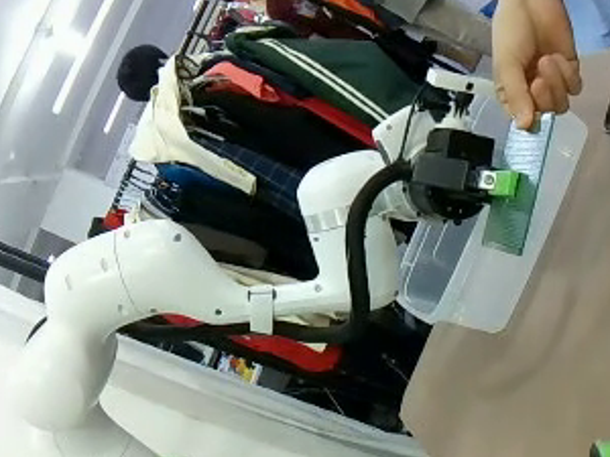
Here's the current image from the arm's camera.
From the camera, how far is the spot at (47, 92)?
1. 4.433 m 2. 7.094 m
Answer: 1. 4.433 m
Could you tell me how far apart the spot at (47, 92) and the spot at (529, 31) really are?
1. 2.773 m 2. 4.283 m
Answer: 2. 4.283 m
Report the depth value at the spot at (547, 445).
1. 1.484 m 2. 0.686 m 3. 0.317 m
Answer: 2. 0.686 m
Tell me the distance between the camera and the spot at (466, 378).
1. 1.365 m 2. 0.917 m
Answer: 2. 0.917 m
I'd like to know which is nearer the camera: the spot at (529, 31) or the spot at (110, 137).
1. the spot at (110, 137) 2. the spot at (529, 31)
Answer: 2. the spot at (529, 31)
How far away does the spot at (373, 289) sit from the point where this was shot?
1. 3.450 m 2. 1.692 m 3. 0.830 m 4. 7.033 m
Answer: 3. 0.830 m
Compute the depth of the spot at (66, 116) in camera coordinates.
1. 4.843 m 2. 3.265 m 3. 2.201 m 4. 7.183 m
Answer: 1. 4.843 m
